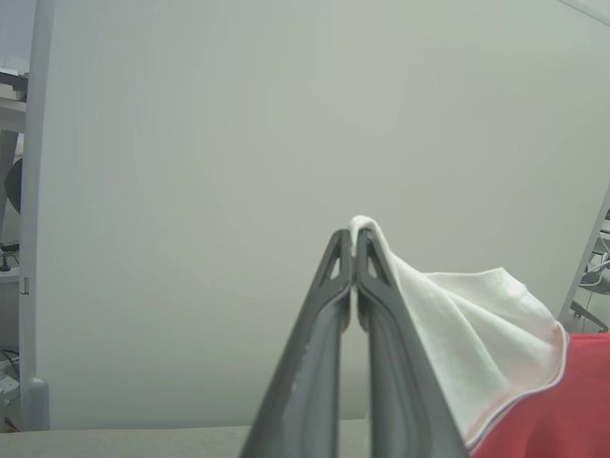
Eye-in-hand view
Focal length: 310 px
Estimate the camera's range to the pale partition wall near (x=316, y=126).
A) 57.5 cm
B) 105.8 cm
A) 57.5 cm
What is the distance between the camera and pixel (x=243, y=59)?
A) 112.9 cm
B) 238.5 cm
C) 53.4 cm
C) 53.4 cm
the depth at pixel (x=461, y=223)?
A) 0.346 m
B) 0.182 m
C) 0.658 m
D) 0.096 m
C) 0.658 m
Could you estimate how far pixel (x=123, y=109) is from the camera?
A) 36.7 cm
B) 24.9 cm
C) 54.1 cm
C) 54.1 cm
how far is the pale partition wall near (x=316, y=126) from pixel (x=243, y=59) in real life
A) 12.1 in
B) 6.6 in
B) 6.6 in
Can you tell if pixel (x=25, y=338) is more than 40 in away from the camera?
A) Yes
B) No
B) No
